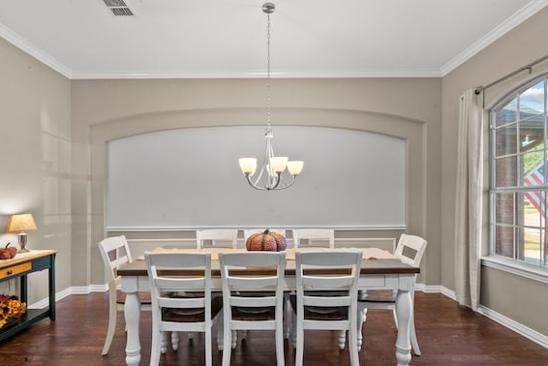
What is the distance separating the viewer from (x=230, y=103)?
15.1ft

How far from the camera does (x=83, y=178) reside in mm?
4555

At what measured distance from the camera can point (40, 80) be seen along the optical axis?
398 cm

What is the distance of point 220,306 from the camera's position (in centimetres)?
264

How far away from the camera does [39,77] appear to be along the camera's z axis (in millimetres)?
3969

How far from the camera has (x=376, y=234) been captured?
4743 millimetres

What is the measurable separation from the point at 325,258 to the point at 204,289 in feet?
2.74

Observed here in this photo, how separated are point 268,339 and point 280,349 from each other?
75 centimetres

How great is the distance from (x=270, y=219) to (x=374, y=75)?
238 centimetres

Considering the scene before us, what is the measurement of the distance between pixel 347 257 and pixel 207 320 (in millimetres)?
1036

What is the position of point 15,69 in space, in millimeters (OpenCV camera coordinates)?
(-2748, -1204, 3603)

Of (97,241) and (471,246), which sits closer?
(471,246)

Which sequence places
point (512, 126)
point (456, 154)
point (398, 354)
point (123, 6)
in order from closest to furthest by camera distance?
point (398, 354) < point (123, 6) < point (512, 126) < point (456, 154)

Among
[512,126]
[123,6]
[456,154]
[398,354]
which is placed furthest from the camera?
[456,154]

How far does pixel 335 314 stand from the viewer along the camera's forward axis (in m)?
2.45

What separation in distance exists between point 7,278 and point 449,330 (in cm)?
407

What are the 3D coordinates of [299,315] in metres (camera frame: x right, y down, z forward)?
(0.18, 0.92, 2.35)

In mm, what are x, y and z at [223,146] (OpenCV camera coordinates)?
(-709, -502, 4765)

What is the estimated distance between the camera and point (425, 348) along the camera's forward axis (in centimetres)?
289

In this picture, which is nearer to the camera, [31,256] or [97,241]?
[31,256]

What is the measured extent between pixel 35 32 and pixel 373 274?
3.96 meters

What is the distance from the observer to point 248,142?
4771 mm
